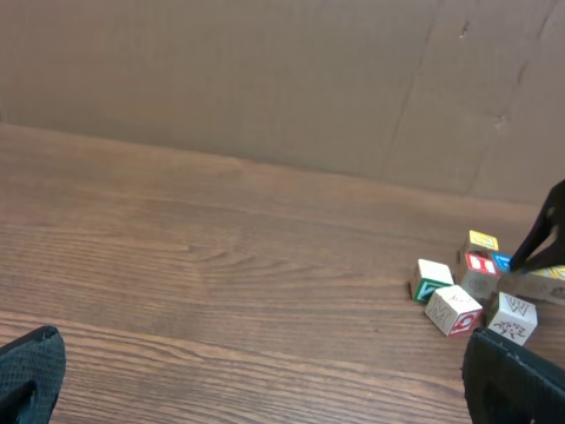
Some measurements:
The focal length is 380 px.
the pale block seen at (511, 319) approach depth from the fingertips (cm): 18.6
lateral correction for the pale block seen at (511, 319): right
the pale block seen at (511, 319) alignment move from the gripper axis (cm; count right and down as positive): (22.2, 15.7)
